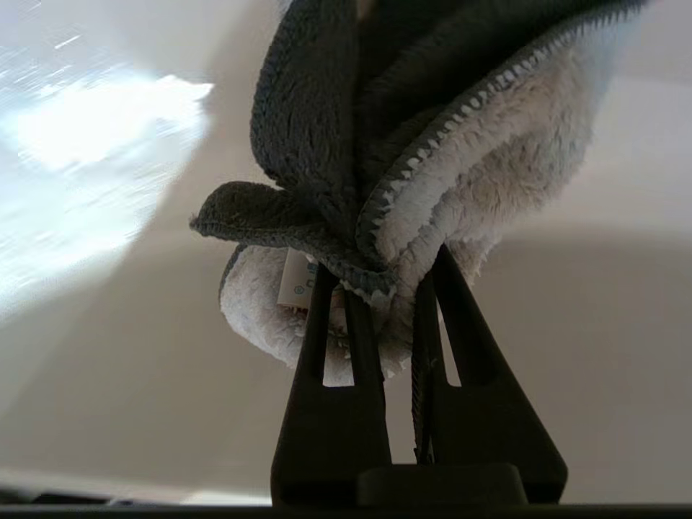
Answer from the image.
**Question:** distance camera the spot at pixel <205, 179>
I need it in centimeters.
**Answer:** 21.3 centimeters.

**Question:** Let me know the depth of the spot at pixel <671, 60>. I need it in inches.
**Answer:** 6.7 inches.

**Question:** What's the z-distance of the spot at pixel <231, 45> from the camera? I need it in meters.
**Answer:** 0.184 meters.

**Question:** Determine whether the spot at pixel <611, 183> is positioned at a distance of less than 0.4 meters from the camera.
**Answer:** Yes.

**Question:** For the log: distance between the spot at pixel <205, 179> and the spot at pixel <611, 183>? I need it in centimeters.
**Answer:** 17.6 centimeters.

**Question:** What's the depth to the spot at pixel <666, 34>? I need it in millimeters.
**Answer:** 167 millimeters.

